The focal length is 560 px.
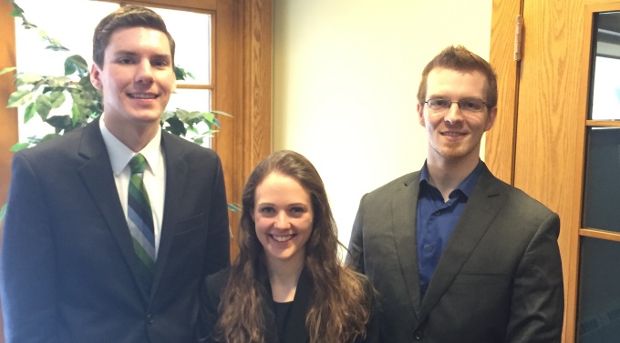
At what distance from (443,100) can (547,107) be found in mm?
515

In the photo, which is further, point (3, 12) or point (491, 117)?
point (3, 12)

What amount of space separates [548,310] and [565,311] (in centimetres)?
53

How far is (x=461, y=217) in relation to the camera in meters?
1.28

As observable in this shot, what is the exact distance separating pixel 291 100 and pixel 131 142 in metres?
1.47

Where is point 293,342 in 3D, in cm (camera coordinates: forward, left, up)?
(129, 4, -39)

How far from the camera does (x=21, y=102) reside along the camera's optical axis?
6.23 feet

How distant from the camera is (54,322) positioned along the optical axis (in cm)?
128

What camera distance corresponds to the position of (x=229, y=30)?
2740 mm

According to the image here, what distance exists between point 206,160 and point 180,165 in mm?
92

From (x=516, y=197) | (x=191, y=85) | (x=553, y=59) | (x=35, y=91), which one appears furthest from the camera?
(x=191, y=85)

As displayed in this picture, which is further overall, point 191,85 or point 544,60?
point 191,85

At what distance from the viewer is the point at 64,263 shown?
4.18ft

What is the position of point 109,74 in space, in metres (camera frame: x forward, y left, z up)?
(1.30, 0.46, 0.23)

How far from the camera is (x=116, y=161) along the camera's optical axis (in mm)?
1334

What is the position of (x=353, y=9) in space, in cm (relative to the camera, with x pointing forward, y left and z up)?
(235, -18, 68)

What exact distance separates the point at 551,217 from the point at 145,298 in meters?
0.94

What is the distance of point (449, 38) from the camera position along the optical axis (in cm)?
193

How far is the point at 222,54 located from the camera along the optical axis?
2.74 metres

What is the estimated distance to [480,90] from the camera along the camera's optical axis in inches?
51.1

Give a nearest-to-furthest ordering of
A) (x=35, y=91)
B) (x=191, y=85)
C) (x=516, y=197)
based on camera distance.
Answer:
(x=516, y=197) → (x=35, y=91) → (x=191, y=85)

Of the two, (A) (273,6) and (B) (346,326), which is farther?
(A) (273,6)

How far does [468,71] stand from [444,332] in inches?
23.6
